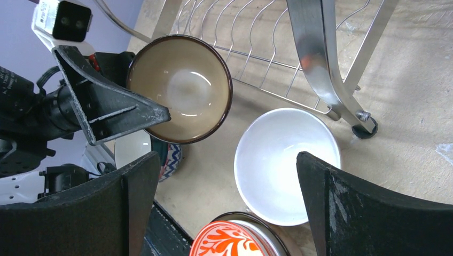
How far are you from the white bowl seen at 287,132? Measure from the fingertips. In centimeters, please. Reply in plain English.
approx 13.1 cm
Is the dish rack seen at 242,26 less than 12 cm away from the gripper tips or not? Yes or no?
No
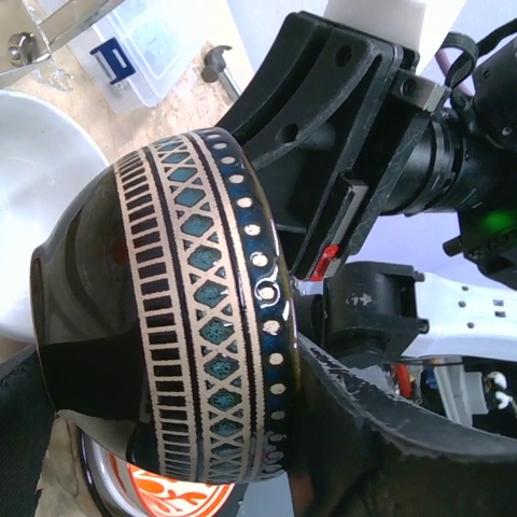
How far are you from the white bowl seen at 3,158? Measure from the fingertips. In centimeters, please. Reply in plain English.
approx 15.8 cm
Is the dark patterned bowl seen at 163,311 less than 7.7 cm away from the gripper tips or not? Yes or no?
Yes
